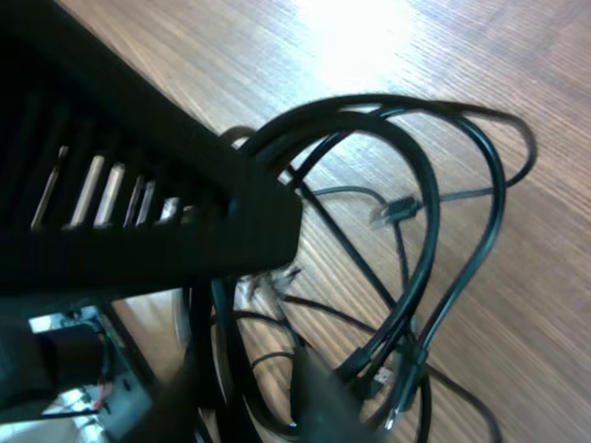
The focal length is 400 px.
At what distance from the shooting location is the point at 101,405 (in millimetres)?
376

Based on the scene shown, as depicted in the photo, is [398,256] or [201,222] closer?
[201,222]

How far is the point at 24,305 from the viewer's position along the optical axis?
0.206 ft

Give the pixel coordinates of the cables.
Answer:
[431, 222]

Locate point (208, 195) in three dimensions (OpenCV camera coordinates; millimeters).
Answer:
(-17, -5, 75)

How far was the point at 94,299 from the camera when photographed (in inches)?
2.79

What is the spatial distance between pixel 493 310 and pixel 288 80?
0.784 feet

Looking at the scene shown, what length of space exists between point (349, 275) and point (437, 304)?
0.217ft

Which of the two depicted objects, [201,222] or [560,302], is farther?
[560,302]

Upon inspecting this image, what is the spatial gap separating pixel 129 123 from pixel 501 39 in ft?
0.962

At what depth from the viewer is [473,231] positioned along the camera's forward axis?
284 millimetres

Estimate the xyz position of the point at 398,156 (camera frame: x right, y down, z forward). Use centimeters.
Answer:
(7.6, -4.8, 30.8)

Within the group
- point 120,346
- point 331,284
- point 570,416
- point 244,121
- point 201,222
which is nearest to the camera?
point 201,222

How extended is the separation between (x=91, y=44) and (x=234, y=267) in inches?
1.85

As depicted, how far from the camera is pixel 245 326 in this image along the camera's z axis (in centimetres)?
35.6

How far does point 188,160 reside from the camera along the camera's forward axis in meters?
0.072

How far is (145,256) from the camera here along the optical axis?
65mm

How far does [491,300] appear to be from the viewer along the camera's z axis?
0.277 metres
